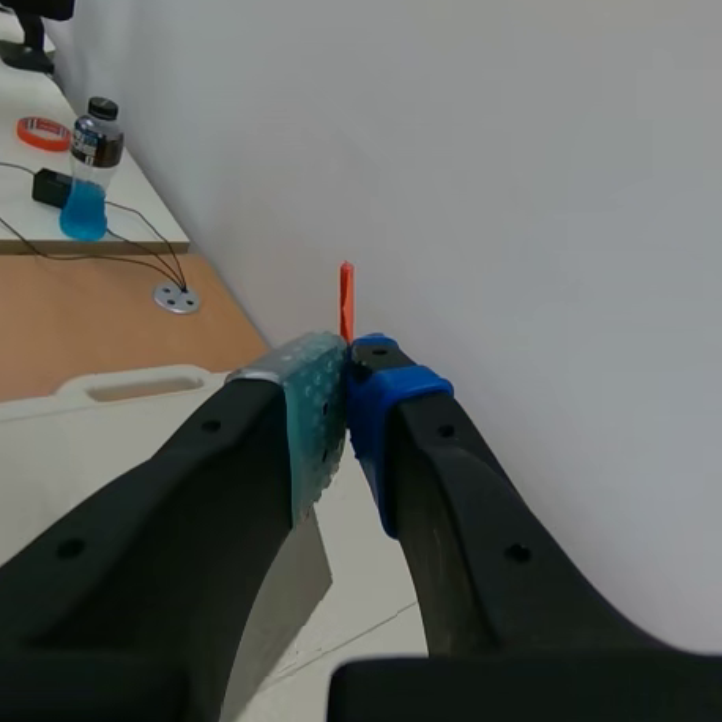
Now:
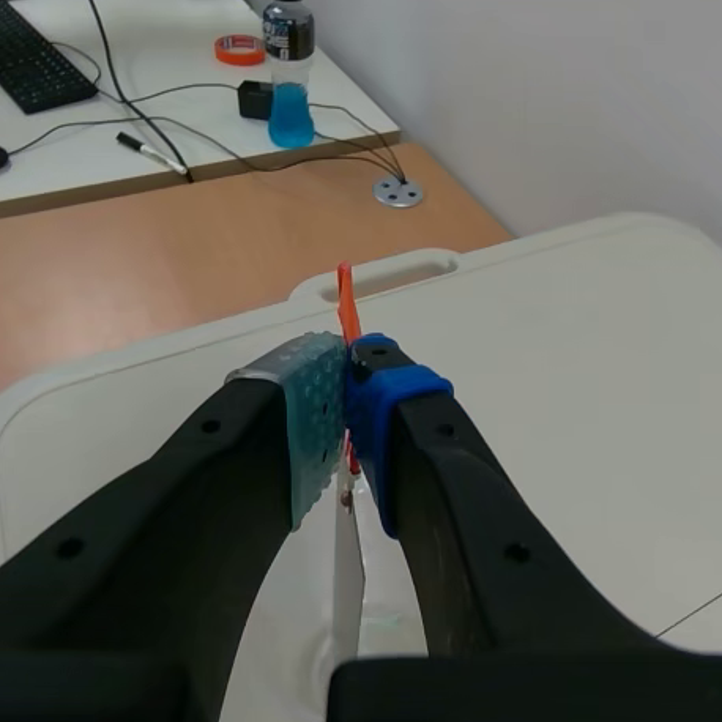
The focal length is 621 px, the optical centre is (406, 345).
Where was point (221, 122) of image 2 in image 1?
[10, 201]
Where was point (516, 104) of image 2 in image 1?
[288, 248]
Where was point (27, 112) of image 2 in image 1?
out of view
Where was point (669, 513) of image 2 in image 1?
[330, 586]
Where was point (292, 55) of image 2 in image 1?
[97, 163]
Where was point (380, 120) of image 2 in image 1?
[172, 230]
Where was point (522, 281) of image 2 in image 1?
hidden
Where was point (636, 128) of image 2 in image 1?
[371, 290]
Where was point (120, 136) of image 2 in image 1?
out of view
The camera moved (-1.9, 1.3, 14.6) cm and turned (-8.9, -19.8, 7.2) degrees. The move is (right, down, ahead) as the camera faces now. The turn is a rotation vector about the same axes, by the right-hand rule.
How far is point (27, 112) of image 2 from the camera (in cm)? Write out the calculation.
Same point in image 1: out of view, so can't triangulate
Estimated depth ≈ 90.7 cm
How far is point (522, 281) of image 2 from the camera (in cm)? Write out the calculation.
Same point in image 1: hidden, so can't triangulate
Estimated depth ≈ 46.2 cm
